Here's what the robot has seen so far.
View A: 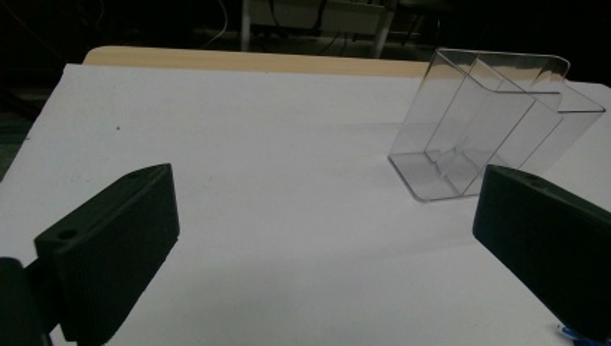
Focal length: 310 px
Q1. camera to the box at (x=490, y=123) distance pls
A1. around 23.2 cm

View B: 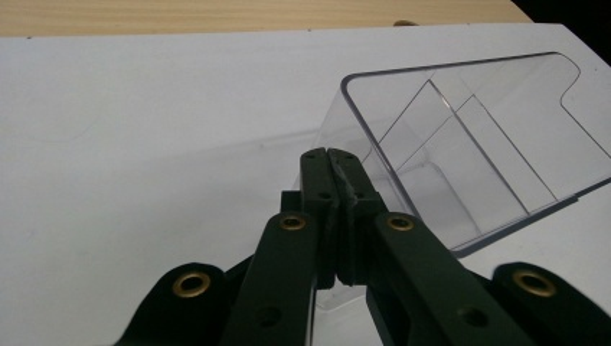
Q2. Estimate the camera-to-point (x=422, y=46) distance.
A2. around 30.5 cm

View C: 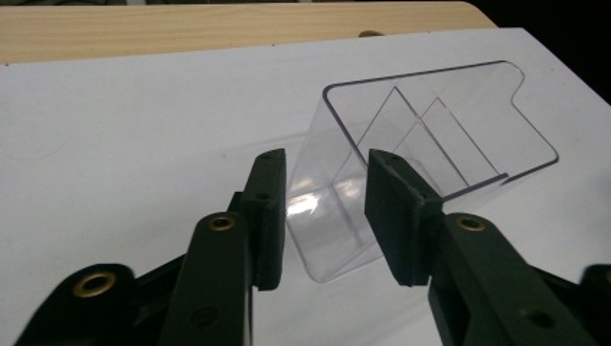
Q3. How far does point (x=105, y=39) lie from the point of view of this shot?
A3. around 27.7 cm

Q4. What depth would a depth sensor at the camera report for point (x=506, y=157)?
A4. around 18.6 cm

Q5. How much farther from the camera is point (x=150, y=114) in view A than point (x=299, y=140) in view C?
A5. 4.1 cm

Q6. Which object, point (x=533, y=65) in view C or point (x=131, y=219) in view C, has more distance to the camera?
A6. point (x=533, y=65) in view C

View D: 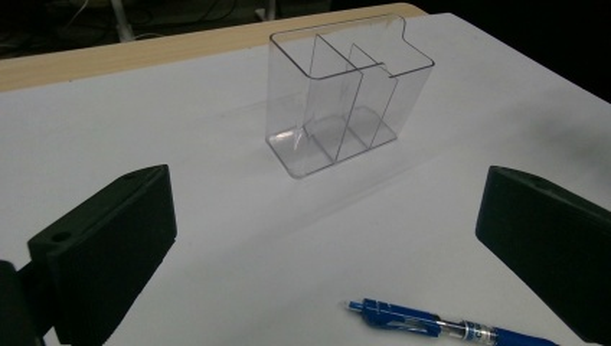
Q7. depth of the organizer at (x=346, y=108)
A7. around 23.4 cm

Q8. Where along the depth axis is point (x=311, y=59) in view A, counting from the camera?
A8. around 46.9 cm

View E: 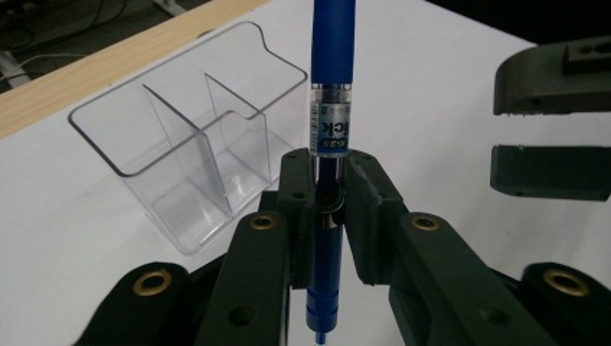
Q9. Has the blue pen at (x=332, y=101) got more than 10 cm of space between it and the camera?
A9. no

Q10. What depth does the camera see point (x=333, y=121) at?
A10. around 7.9 cm

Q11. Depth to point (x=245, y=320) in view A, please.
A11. around 16.9 cm

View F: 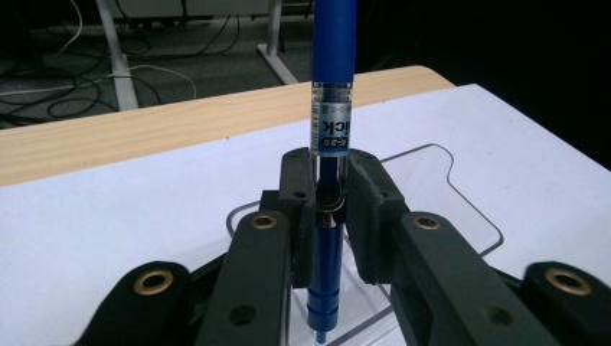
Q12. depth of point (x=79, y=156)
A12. around 28.6 cm

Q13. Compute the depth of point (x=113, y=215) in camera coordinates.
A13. around 22.9 cm

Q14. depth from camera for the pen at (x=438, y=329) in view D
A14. around 19.9 cm

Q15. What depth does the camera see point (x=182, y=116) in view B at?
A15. around 20.0 cm

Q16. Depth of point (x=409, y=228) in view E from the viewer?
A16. around 7.1 cm

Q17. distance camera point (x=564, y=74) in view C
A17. around 40.5 cm

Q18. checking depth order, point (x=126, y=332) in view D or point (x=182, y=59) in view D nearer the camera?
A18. point (x=126, y=332) in view D

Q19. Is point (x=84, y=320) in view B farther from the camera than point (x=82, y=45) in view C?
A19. no

